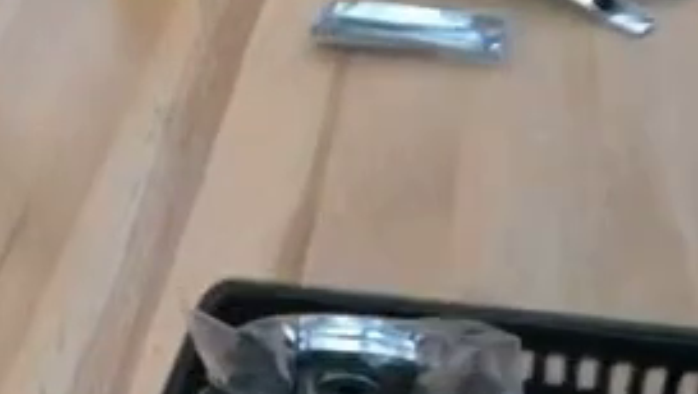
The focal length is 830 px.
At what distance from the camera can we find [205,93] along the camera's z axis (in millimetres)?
340

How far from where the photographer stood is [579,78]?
0.311 meters

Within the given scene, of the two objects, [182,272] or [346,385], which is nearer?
[346,385]

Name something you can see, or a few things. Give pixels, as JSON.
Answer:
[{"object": "crinkly clear packet", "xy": [359, 379]}]

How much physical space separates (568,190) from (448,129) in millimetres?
50

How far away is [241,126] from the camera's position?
323 mm

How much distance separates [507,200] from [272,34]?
13.8 centimetres

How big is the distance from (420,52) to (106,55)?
14.3 centimetres

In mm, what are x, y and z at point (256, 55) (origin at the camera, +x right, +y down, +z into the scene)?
(-40, -60, 352)

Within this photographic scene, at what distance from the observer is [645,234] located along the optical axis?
261 millimetres

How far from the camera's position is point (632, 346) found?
17.8 cm

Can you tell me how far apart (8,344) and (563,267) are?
181 millimetres

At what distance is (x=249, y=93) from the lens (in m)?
0.335

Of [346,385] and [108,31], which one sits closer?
[346,385]

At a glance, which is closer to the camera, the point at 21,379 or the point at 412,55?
the point at 21,379

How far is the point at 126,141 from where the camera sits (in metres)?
0.326

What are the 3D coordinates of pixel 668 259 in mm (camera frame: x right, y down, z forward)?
(92, 19, 253)

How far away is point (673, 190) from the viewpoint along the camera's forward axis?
271 mm
